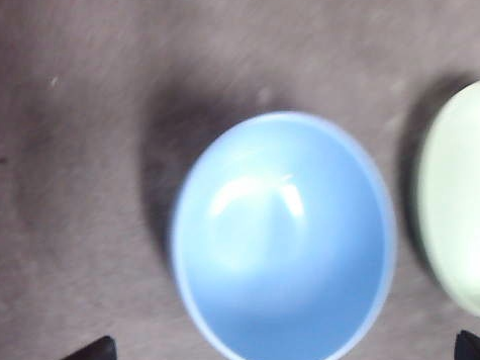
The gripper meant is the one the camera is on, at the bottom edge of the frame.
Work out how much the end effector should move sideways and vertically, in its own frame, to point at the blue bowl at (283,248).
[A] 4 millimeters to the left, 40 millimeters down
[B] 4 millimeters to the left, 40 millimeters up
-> [A] 4 millimeters to the left, 40 millimeters down
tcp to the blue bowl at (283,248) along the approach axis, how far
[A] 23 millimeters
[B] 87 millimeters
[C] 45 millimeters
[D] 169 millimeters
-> [D] 169 millimeters
